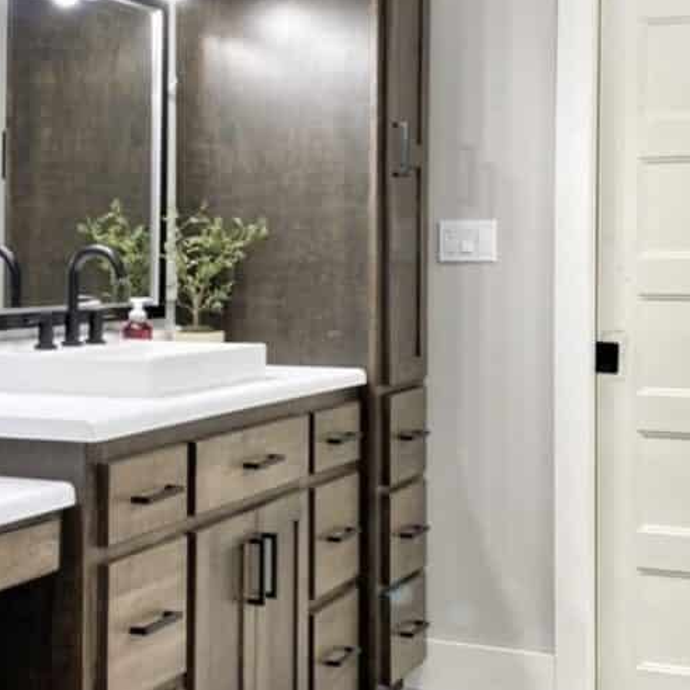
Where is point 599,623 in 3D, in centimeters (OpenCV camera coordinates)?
(65, 71, 393)

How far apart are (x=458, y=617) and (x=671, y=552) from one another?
1.91ft

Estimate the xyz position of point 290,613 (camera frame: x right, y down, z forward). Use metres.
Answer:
(-0.12, 0.58, 3.27)

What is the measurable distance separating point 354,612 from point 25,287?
3.74 ft

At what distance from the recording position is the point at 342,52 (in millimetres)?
3631

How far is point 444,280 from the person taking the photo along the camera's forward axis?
398 cm

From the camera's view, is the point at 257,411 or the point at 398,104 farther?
the point at 398,104

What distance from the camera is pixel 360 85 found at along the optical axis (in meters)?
3.62

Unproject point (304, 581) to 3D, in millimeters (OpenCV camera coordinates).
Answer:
(-91, 518, 3333)

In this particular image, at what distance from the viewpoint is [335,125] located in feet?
12.0

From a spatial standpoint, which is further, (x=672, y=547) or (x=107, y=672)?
(x=672, y=547)

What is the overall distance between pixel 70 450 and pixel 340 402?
1.12 meters

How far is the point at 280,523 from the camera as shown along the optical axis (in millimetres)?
3214

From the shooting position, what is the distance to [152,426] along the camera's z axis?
2.66m

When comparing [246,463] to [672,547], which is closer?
[246,463]

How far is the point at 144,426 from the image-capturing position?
263 cm

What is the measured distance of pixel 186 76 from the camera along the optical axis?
3780 millimetres

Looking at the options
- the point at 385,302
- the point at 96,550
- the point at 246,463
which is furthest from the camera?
the point at 385,302

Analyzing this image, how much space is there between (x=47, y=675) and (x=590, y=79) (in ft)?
6.85

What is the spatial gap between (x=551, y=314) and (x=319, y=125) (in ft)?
2.54

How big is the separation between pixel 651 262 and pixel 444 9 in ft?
2.80

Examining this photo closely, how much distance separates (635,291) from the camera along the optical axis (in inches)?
152

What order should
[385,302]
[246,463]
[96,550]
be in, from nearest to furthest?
1. [96,550]
2. [246,463]
3. [385,302]
